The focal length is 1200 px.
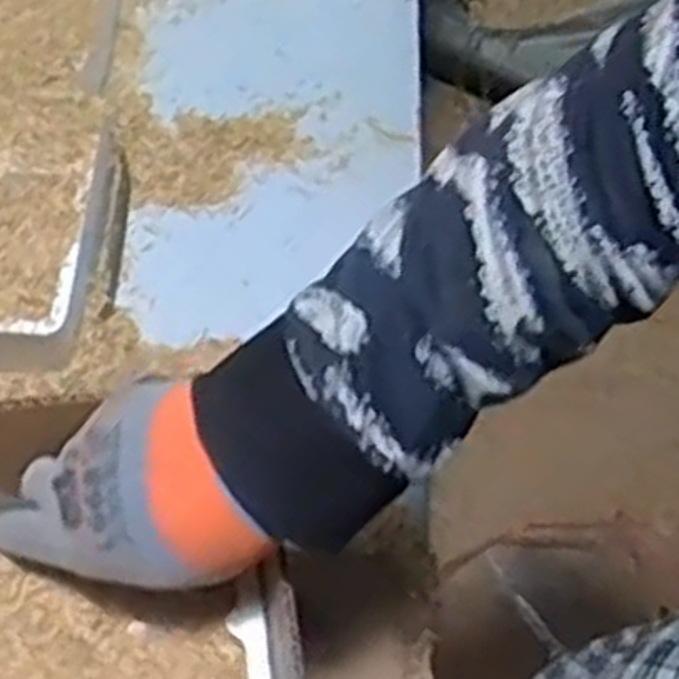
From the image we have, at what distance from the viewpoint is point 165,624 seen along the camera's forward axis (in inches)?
20.82

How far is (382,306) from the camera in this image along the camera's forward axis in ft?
1.391

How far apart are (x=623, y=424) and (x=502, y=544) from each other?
0.784ft

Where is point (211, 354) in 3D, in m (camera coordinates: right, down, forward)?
(-0.087, 0.010, 0.814)

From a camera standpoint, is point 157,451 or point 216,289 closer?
point 157,451

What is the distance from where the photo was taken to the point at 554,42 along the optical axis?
5.312 ft

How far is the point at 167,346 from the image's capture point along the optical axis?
0.809 meters

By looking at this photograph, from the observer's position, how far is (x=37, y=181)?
0.786 metres

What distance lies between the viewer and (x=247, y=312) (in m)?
0.830

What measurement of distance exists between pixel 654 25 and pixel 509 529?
1.206 meters

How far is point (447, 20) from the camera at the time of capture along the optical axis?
5.370ft

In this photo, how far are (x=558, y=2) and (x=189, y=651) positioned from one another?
134.8 centimetres

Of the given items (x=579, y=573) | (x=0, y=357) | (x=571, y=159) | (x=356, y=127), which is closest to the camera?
(x=571, y=159)

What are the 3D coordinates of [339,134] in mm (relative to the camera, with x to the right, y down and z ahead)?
(0, -156, 901)

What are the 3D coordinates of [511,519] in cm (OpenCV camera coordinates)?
(22.4, 23.4, 157.7)

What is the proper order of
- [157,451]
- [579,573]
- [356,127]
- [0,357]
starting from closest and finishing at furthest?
[157,451], [0,357], [356,127], [579,573]

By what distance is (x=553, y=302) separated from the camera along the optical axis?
1.392 feet

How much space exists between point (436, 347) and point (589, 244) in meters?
0.064

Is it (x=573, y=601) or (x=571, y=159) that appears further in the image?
(x=573, y=601)

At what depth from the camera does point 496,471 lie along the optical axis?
1.597m

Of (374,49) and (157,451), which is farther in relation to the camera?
(374,49)

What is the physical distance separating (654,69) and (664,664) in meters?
0.195

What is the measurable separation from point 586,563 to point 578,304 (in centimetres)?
119.1
